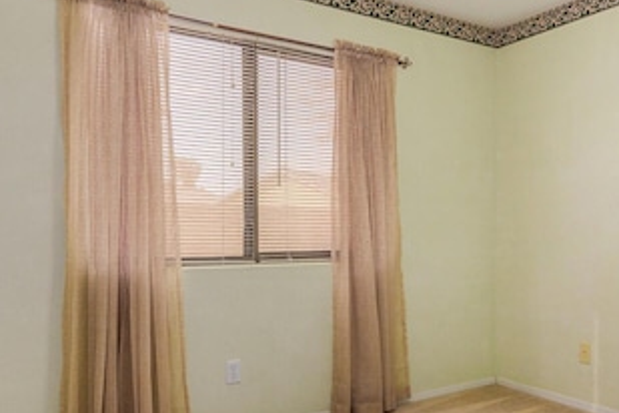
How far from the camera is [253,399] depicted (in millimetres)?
3340

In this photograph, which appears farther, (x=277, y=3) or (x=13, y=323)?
(x=277, y=3)

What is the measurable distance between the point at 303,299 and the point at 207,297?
1.79 feet

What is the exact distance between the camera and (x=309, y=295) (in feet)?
11.5

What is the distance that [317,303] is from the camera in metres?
3.52

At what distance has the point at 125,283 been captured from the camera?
2.99m

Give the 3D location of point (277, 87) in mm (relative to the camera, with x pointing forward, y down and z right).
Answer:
(3495, -668, -151)

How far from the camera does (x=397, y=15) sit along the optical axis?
3.83 meters

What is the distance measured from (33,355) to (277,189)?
1403 millimetres

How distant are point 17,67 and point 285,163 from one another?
1303 mm

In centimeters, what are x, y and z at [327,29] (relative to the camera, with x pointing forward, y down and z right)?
(362, -105, 13)

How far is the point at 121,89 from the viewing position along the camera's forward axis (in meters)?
3.06

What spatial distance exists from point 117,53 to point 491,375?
10.2 feet

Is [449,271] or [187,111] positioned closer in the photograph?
[187,111]

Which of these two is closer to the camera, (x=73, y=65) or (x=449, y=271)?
(x=73, y=65)

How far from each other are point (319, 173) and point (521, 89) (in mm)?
1579

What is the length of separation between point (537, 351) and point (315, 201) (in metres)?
1.80

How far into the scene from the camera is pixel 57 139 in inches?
117

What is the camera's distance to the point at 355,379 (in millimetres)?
3482

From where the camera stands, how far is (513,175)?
401 centimetres

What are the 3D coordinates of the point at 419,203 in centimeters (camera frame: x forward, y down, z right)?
(388, -2, 75)
